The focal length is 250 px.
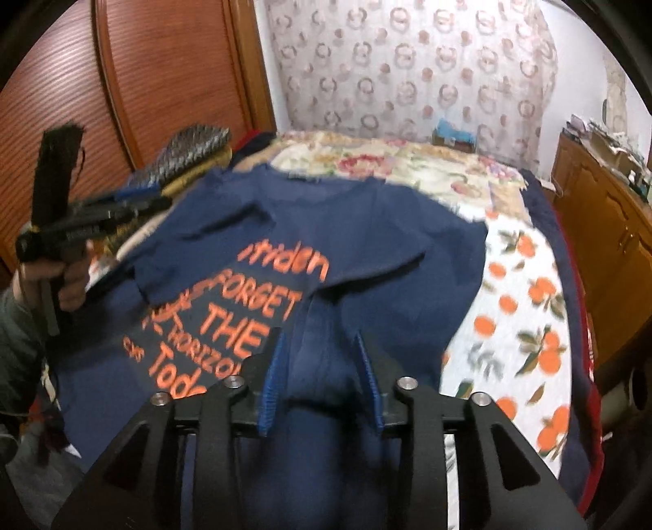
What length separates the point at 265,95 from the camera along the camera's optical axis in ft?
6.015

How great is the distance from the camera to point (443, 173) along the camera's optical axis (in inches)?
36.86

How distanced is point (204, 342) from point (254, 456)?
0.108 metres

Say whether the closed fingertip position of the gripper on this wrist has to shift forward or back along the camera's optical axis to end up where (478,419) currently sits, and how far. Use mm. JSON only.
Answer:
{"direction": "back", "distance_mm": 74}

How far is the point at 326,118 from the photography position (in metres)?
1.910

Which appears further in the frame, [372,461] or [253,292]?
[253,292]

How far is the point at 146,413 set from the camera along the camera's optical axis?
0.184 ft

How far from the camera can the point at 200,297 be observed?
0.230 metres

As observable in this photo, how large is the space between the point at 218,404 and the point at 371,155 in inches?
48.95

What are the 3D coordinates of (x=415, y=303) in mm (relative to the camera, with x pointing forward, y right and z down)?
(182, 75, 25)

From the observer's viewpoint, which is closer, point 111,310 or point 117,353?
point 117,353

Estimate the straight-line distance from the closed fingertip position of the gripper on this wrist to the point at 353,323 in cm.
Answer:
5.3

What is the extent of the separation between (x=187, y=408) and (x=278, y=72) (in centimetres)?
246.2

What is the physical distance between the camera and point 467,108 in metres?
1.325

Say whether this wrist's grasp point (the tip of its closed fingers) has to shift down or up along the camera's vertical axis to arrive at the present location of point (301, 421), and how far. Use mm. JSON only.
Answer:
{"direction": "down", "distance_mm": 54}

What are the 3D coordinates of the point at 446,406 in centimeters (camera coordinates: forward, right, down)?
(6.7, 4.3, 4.5)

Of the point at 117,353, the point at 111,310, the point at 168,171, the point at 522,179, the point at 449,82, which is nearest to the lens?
the point at 117,353

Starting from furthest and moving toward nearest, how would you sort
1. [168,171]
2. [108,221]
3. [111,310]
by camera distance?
[168,171] → [111,310] → [108,221]

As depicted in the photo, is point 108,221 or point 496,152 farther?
point 496,152

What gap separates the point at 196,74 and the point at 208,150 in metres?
0.855

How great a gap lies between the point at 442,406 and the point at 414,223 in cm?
21.8

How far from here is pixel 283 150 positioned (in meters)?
1.170

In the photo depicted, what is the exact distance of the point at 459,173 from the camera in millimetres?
930

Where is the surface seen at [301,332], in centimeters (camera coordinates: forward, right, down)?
(16.8, -1.1, 4.2)

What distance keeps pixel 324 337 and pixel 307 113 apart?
2.291 m

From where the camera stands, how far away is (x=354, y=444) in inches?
4.67

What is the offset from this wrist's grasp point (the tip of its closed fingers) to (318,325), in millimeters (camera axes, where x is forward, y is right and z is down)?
(43, -1, 2)
